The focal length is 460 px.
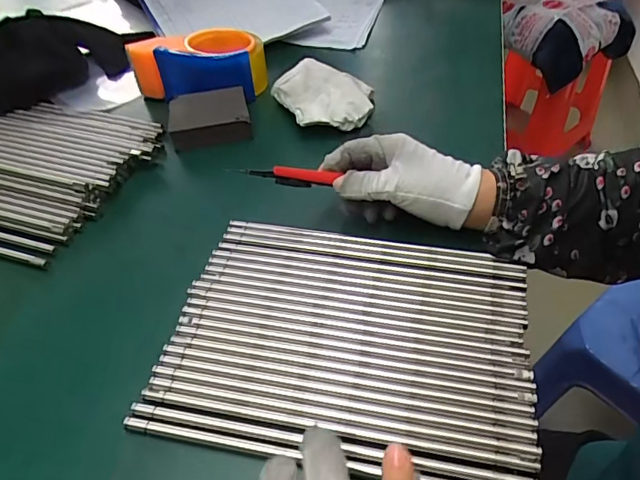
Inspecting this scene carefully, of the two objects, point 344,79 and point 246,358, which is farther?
point 344,79

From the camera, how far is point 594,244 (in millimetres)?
350

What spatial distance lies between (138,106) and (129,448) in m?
0.402

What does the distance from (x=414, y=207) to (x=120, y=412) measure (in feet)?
0.800

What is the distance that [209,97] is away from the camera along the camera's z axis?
0.509 m

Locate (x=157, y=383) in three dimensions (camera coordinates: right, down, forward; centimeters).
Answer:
(-10.5, 9.4, 30.9)

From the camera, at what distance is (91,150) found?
46.7 centimetres

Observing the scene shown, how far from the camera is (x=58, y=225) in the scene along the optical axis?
407 millimetres

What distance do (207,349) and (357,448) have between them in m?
0.122

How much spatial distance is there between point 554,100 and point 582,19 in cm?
22.7

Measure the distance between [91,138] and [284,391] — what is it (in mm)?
343

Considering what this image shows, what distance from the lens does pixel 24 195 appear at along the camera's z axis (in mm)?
430

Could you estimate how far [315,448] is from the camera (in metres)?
0.227

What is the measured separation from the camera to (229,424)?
0.287 metres

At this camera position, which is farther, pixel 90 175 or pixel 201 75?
pixel 201 75

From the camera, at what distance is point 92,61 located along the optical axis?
23.93 inches

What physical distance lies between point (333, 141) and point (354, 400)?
0.904 feet

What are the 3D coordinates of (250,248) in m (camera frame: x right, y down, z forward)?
(-0.057, 0.007, 0.381)

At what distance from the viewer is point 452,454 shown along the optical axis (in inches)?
10.34

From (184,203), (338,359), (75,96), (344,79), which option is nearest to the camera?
(338,359)

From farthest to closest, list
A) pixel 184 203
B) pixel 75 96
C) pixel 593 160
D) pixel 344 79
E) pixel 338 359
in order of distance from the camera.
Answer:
pixel 75 96
pixel 344 79
pixel 184 203
pixel 593 160
pixel 338 359

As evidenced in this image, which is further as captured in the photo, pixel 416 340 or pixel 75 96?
pixel 75 96

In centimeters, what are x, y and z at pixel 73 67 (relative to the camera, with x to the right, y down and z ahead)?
(-30.2, -21.2, 58.8)
